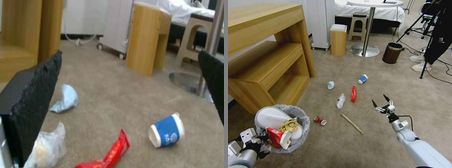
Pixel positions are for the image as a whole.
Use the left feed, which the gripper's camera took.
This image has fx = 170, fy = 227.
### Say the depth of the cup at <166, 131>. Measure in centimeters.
Roughly 64.5cm.

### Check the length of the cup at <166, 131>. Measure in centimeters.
Roughly 13.5cm.

